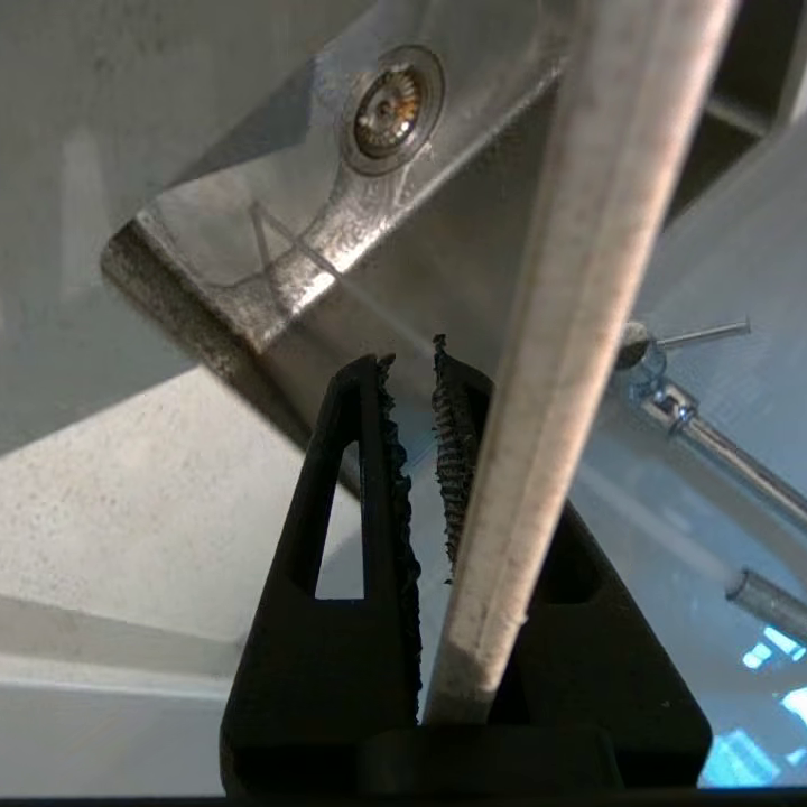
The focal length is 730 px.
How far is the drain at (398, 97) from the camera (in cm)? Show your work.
True size ≈ 11.2 cm
Endpoints: (366, 172), (421, 47)
Size in pixels = √((421 - 366)² + (172 - 47)²) = 137 px
Depth = focal length × true size / size in pixels = 730 × 11.2 / 137 = 59.7 cm
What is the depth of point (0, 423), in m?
0.30
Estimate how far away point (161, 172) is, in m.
0.27
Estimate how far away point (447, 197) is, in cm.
71.2
